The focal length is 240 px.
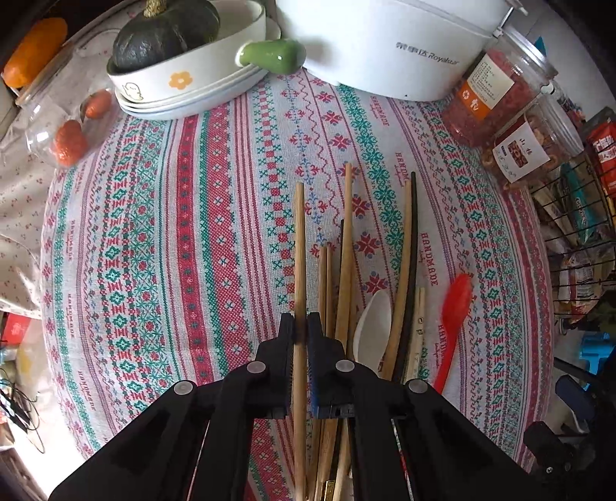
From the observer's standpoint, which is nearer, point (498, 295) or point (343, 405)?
point (343, 405)

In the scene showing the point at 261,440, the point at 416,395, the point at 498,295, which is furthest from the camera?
the point at 498,295

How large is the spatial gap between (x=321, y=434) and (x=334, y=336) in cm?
7.4

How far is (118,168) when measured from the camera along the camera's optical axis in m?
0.158

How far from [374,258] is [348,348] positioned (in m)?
0.064

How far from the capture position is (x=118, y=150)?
163mm

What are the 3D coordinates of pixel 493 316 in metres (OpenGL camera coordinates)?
(0.170, -0.050, -0.153)

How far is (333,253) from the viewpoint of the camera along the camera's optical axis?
15.7 centimetres

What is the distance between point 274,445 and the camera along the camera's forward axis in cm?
13.0

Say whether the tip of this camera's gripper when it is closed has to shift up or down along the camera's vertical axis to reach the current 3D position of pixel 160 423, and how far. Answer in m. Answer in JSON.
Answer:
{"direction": "down", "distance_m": 0.018}

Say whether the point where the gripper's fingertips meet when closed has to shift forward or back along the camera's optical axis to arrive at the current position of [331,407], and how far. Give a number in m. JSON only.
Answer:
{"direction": "back", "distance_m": 0.064}

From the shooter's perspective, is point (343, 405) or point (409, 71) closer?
point (343, 405)

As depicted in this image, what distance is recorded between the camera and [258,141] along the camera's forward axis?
0.554 feet

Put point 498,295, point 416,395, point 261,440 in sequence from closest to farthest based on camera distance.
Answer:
point 416,395 < point 261,440 < point 498,295

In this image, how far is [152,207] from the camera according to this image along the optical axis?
15.4 centimetres

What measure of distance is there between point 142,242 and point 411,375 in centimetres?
22.0

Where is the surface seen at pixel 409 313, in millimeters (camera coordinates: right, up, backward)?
(75, -37, -149)

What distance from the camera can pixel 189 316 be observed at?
144mm

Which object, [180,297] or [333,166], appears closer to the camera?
[180,297]

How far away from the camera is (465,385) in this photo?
5.55 inches

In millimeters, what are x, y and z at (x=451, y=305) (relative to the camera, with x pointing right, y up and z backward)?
(111, -33, -146)

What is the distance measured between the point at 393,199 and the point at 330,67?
0.134 metres

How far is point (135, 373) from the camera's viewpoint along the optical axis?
0.434 ft

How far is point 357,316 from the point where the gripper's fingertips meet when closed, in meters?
0.042

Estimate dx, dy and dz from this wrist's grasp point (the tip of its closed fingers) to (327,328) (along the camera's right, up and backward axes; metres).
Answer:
(0.017, -0.009, -0.015)

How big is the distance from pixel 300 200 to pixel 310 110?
0.098 meters

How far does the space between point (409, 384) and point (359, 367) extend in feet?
0.066
